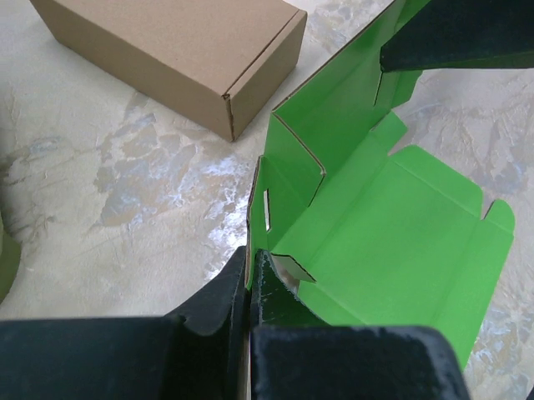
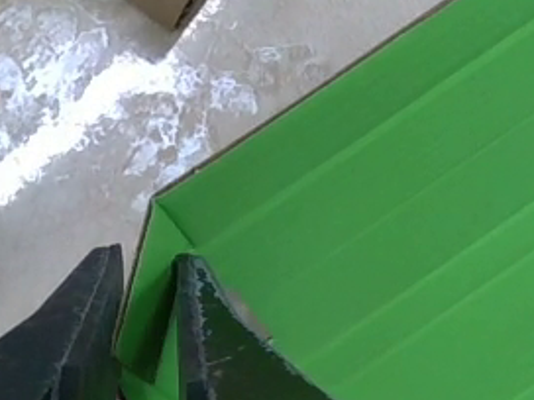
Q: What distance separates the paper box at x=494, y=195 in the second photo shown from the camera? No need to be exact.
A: ~204 mm
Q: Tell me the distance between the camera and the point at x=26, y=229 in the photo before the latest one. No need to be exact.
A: ~211 mm
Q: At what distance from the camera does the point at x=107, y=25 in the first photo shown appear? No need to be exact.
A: ~206 mm
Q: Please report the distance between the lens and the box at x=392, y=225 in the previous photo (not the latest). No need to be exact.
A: ~224 mm
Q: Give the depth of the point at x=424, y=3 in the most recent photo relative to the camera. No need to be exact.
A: ~337 mm
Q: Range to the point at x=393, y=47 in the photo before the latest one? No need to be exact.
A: ~164 mm
